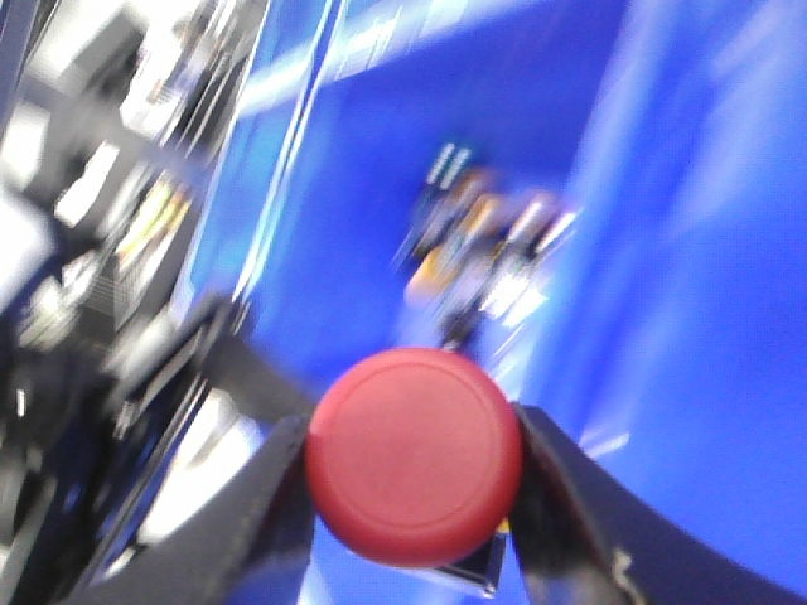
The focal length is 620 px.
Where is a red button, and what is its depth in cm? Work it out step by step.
Pixel: (412, 448)
Opposite edges: (413, 348), (413, 566)
Size in pixels = 566 - 348 = 218 px
Real size ≈ 3.5 cm
Distance from the camera = focal length · real size / size in pixels = 620 · 3.5 / 218 = 10.0 cm
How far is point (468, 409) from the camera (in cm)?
10.2
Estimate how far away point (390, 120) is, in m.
0.529
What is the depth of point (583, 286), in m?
0.231
